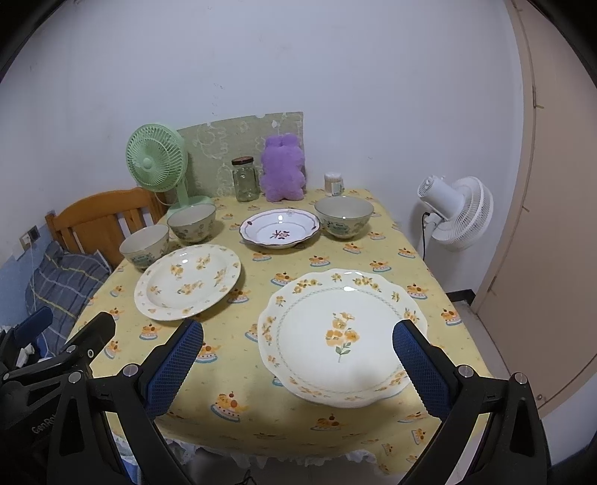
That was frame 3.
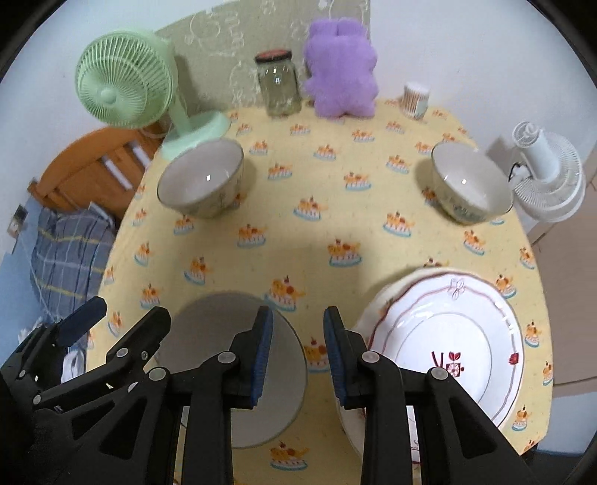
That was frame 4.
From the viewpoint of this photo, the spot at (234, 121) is 43.1 centimeters away.
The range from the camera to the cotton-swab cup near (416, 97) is 33.4 centimeters.
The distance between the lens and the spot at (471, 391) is 14.5 centimeters.
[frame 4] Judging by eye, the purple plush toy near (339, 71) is 30.6 centimeters from the camera.
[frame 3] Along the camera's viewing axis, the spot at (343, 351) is 26.6 centimeters out.
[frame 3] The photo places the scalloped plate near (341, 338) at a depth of 28.3 centimeters.
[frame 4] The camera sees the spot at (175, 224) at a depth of 31.5 centimeters.
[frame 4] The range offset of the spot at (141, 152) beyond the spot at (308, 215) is 25.1 centimeters.
